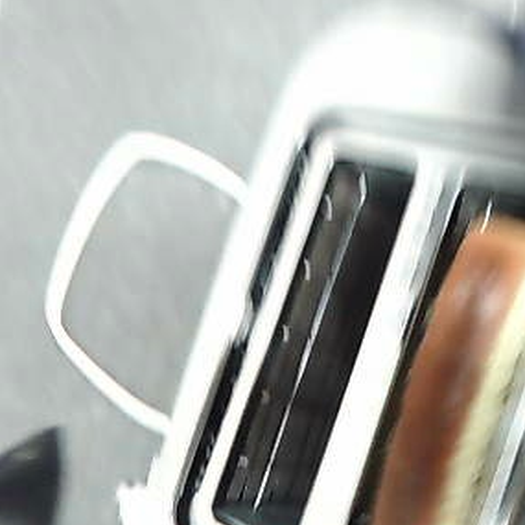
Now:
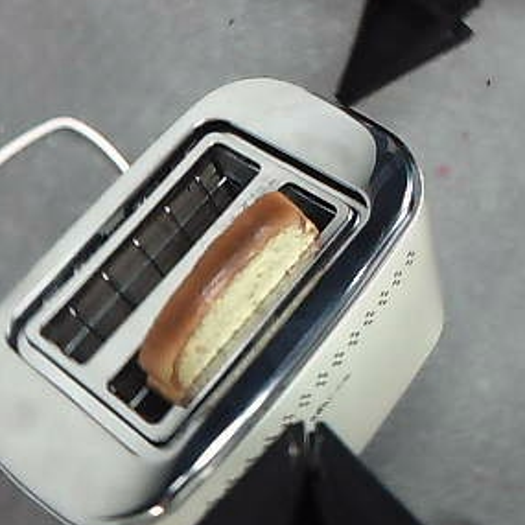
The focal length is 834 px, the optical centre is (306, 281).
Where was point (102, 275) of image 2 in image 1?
[260, 397]
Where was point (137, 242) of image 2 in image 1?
[286, 332]
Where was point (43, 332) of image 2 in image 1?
[216, 508]
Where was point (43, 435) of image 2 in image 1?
out of view
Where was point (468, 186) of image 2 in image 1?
out of view
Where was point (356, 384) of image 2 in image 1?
out of view
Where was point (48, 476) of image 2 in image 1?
out of view
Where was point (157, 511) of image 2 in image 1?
out of view
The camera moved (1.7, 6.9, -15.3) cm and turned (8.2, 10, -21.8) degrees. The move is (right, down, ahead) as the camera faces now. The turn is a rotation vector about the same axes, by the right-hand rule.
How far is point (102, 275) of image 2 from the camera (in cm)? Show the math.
In image 1: (260, 397)
Lens distortion: small
With the camera's turn undone = (260, 397) rotated by (-8.2, -10, 21.8) degrees = (45, 469)
Disparity in y = 469 − 275 = 194 px
Pixels from centre = 469 − 281 = 188 px
Depth = (focal length × move down − pixels from centre × move ahead) / disparity = (834 × 6.9 − 188 × (-15.3)) / 194 = (5754.6 − (-2876.4)) / 194 = 8631 / 194 = 44.5 cm
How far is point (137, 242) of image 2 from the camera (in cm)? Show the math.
In image 1: (286, 332)
Lens distortion: small
With the camera's turn undone = (286, 332) rotated by (-8.2, -10, 21.8) degrees = (98, 414)
Disparity in y = 414 − 242 = 172 px
Pixels from centre = 414 − 281 = 133 px
Depth = (focal length × move down − pixels from centre × move ahead) / disparity = (834 × 6.9 − 133 × (-15.3)) / 172 = (5754.6 − (-2034.9)) / 172 = 7789.5 / 172 = 45.3 cm
